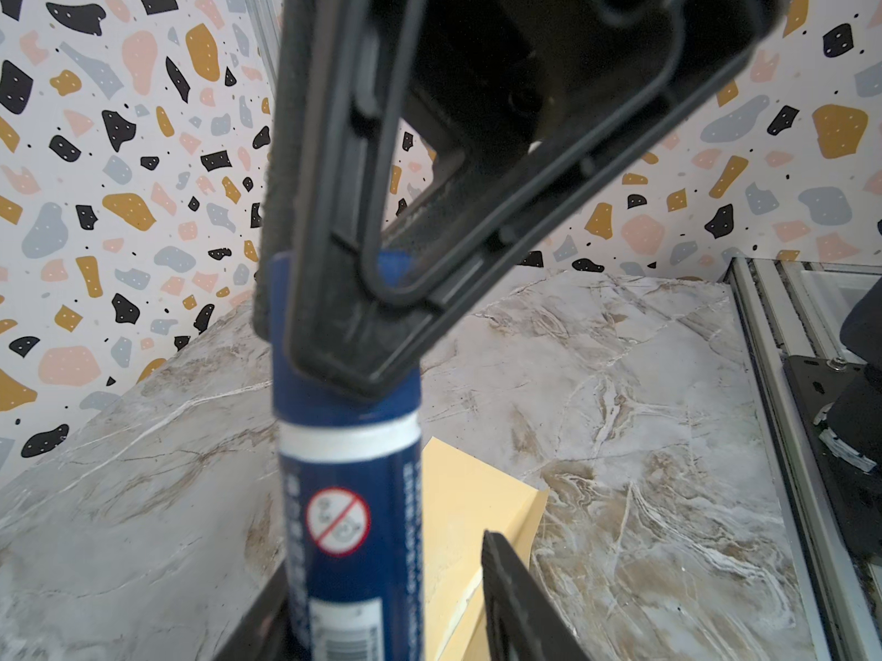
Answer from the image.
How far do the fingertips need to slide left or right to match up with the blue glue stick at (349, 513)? Estimate: 0.3 inches to the left.
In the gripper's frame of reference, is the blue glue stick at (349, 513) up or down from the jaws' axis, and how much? Go 1.6 inches up.
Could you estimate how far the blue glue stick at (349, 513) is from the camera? 2.2 inches.
